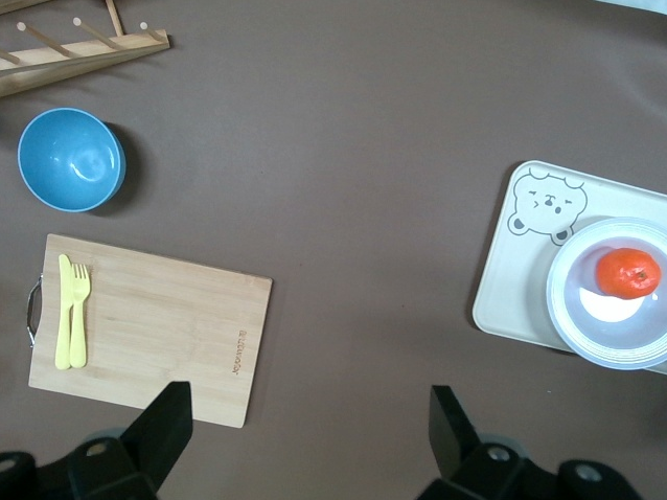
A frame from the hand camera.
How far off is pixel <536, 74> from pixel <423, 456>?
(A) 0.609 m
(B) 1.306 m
A
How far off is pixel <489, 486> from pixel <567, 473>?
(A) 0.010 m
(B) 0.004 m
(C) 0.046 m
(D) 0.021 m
D
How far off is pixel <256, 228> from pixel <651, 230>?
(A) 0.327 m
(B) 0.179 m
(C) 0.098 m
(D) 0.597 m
D
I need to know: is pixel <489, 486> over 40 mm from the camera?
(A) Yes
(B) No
A
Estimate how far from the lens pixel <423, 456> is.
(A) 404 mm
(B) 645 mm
B
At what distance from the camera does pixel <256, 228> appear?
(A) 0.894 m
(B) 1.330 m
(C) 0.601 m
C
